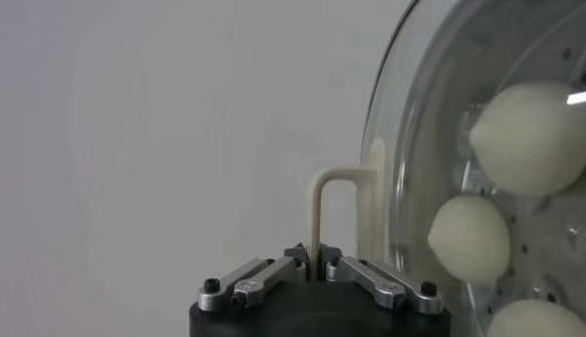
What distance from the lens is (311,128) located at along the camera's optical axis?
1.599ft

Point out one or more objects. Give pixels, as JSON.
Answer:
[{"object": "cover", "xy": [417, 124]}]

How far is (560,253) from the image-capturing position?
0.687 feet

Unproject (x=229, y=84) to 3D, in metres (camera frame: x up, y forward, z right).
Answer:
(0.119, 0.470, -0.090)

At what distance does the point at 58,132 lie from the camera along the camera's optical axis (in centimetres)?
46.4

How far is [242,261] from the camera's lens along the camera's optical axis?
49.0 cm

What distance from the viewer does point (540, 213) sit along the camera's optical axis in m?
0.225

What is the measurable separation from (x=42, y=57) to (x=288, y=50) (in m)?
0.340

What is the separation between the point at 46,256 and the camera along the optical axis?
1.546 feet

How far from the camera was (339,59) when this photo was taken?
482mm

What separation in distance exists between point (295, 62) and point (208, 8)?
0.143 m

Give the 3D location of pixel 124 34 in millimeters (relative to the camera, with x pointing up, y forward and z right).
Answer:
(187, 461, -236)

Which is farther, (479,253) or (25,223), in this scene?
(25,223)

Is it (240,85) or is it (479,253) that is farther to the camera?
(240,85)

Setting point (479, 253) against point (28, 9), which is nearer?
point (479, 253)

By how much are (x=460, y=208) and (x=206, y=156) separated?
0.340 meters

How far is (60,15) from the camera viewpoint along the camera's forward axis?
1.487ft

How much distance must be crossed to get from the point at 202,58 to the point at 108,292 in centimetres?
36.4
